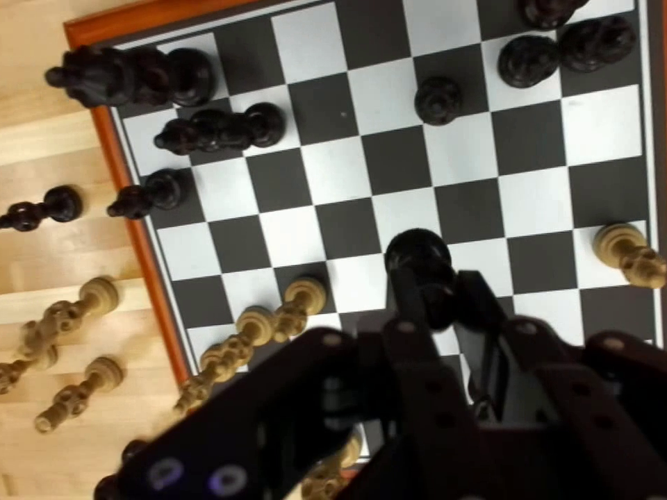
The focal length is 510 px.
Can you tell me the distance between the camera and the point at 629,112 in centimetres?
28.2

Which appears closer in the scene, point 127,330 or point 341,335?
point 341,335

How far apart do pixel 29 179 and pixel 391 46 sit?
295 millimetres

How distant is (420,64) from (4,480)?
0.549 meters

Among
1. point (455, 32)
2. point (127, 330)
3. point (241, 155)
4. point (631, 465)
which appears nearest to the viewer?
point (631, 465)

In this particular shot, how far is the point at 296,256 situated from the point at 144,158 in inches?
4.93

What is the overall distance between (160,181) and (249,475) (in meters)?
0.294

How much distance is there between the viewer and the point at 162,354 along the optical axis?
0.426m

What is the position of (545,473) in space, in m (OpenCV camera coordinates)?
(0.035, 0.037, 0.083)

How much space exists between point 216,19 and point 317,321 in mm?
210

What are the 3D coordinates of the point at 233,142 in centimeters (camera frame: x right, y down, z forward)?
(-5.4, -5.8, 27.9)

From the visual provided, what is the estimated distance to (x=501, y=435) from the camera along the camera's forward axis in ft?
0.301

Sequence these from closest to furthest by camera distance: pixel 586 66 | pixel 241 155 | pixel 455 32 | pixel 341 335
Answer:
pixel 341 335
pixel 586 66
pixel 455 32
pixel 241 155

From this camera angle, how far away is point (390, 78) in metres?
0.305

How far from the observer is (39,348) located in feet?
1.154

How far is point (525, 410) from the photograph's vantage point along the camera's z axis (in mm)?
108

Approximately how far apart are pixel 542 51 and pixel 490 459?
224mm

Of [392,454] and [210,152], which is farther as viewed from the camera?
[210,152]

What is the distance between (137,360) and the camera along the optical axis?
0.434 m

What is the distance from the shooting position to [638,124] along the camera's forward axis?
11.13 inches

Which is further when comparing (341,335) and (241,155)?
(241,155)

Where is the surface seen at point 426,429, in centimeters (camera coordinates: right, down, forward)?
(1.5, 3.0, 8.4)

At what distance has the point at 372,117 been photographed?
31.5 centimetres
